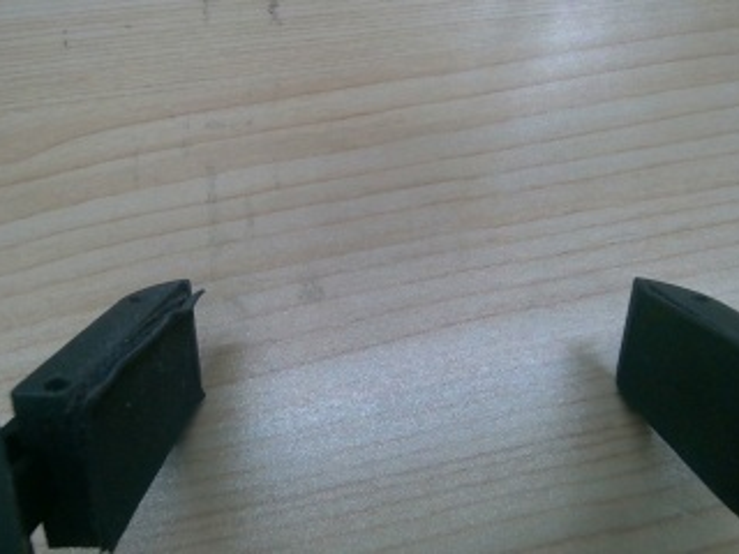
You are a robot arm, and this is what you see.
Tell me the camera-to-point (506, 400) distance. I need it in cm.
10.4 centimetres
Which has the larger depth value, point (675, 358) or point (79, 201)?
point (79, 201)
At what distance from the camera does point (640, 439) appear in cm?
10.1 centimetres
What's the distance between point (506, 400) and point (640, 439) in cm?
2.7 centimetres
